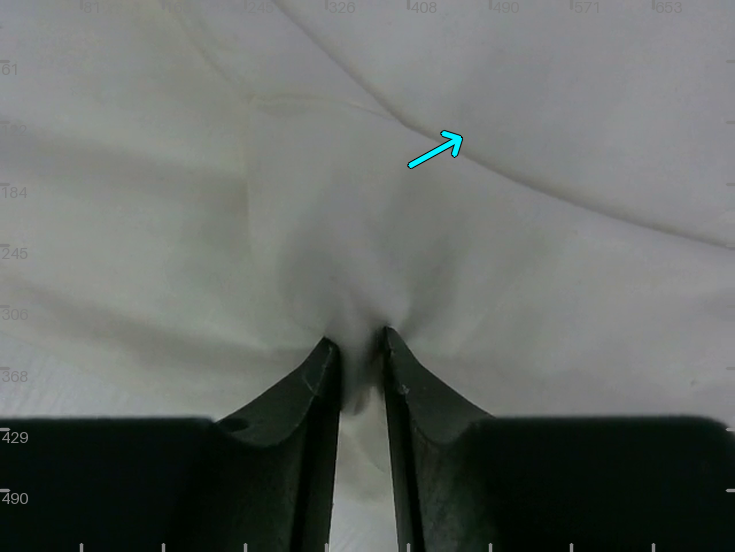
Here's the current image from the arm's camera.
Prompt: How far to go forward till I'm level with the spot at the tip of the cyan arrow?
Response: 1.7 inches.

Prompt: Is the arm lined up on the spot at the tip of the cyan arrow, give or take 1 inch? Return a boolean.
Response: False

